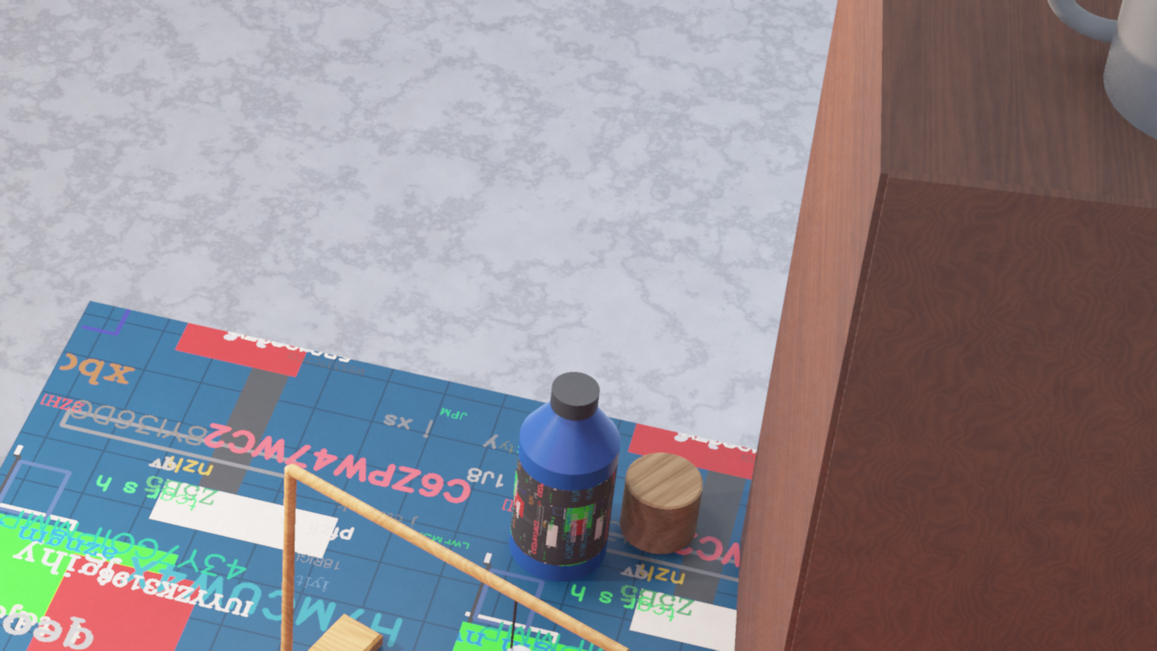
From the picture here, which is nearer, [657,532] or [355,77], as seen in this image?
[657,532]

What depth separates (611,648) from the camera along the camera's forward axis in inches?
60.77

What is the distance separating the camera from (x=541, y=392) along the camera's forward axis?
10.623 feet

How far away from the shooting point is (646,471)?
6.176 feet

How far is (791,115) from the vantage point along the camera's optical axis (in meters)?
3.633

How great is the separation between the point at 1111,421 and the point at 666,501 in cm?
58.8

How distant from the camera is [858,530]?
1373 millimetres

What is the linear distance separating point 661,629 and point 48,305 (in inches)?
62.40

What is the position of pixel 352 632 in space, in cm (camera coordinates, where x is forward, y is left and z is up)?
(180.7, 14.0, -19.1)

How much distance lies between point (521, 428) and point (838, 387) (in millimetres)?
533

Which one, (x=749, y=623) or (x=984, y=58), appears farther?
(x=749, y=623)

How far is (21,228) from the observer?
336.4cm

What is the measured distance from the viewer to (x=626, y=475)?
6.165 ft

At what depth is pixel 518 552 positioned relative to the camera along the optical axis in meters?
1.868

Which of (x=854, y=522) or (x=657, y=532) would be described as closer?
(x=854, y=522)

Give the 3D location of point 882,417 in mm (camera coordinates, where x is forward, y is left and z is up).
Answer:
(1321, -138, -42)

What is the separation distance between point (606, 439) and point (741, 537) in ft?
0.475

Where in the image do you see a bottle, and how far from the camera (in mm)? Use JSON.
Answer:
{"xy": [564, 482], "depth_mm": 1804}
